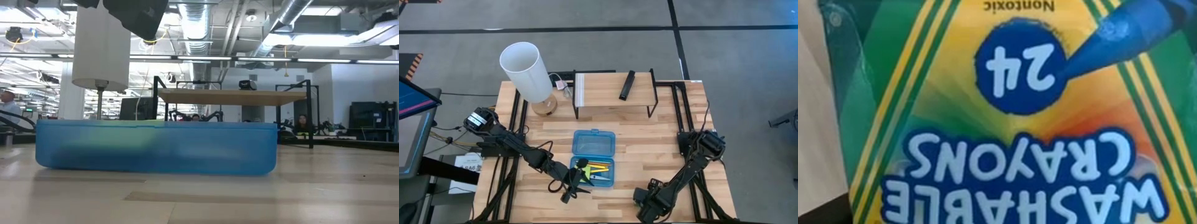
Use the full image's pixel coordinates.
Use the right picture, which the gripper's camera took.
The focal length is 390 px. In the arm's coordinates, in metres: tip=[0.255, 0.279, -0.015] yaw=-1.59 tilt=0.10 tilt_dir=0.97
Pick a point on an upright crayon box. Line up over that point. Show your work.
Upright crayon box: pixel (1023, 165)
Where the gripper would land: (1023, 199)
Offset right in the image ≈ -0.001 m
Offset up in the image ≈ 0.026 m
Image right, in the arm's axes = (cos(yaw), sin(yaw)) = (cos(-1.59), sin(-1.59)) = (-0.019, -1.000)
Image up, in the arm's axes = (-sin(yaw), cos(yaw)) = (1.000, -0.019)
Move = offset right × image right + offset up × image up = -0.001 × (-0.019, -1.000) + 0.026 × (1.000, -0.019) = (0.026, 0.001) m
Goal = tip + move = (0.255, 0.279) + (0.026, 0.001) = (0.281, 0.280) m
Length of the move = √(0.026² + 0.001²) = 0.026 m
Lined up before the move (within 0.02 m)? 0.026 ≥ 0.02, so no
